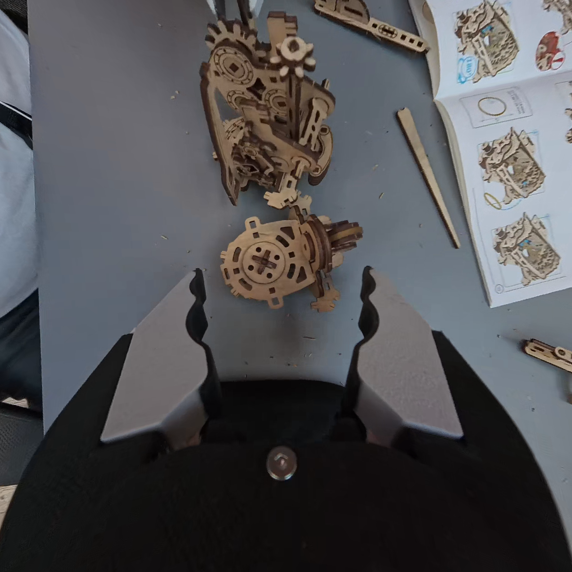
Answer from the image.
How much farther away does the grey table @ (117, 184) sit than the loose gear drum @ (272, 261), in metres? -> 0.023 metres.
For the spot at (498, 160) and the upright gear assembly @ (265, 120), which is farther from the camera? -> The more distant is the spot at (498, 160).
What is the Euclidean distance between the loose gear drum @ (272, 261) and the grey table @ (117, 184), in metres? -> Looks like 0.119 metres.
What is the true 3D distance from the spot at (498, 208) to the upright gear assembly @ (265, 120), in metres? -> Best guess: 0.171 metres.
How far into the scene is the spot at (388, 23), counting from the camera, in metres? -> 0.180 metres.
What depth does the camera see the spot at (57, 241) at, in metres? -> It's about 0.162 metres away.
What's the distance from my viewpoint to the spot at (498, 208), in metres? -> Its depth is about 0.174 metres.
